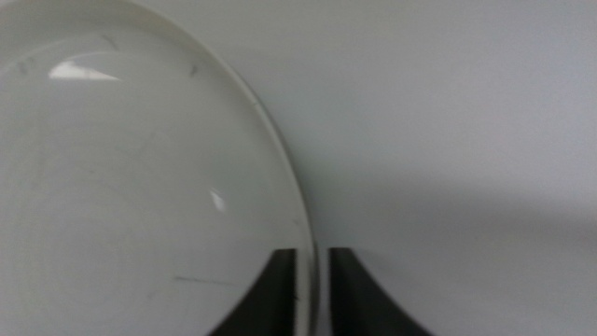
The side of the gripper that the bowl at pixel (131, 188) is on is the left.
From the lens, the bowl at pixel (131, 188) is about 145 mm away.
